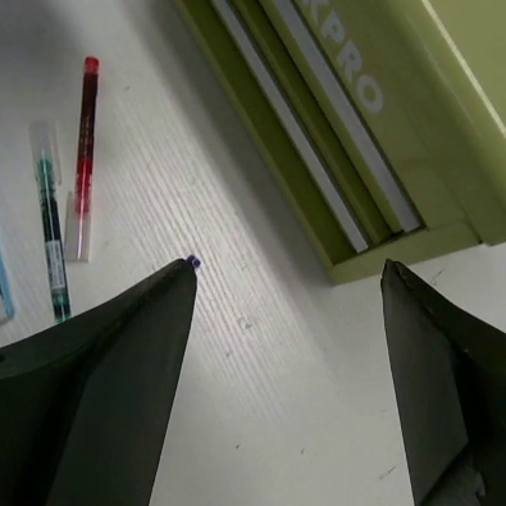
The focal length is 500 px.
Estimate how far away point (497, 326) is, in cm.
40.8
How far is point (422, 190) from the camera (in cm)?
22.9
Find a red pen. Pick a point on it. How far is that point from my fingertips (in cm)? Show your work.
Where the fingertips would meet: pixel (287, 273), depth ≈ 14.9 cm
Red pen: pixel (80, 203), depth ≈ 32.6 cm
Forward = object depth − fingertip depth = 32.6 − 14.9 = 17.7 cm
Right of the fingertips ≈ -14.3 cm
Down from the fingertips ≈ -2.6 cm
Total distance = √(forward² + right² + down²) = √(17.7² + (-14.3)² + (-2.6)²) = 22.9 cm
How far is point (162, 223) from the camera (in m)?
0.342
